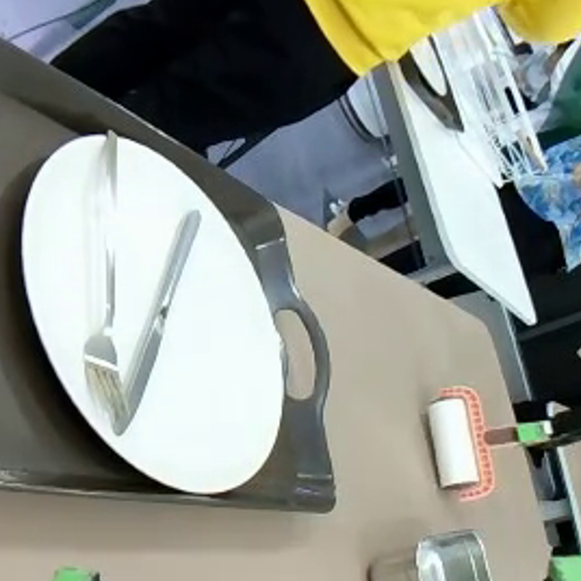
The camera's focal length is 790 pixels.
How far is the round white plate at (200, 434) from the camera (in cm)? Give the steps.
True size ≈ 25.1 cm
Edges: (60, 150), (244, 481)
Size in pixels = √((244 - 60)² + (481 - 150)²) = 379 px
Depth = focal length × true size / size in pixels = 790 × 25.1 / 379 = 52.3 cm
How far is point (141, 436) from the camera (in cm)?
47.0
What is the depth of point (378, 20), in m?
1.021
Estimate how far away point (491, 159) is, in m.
1.912
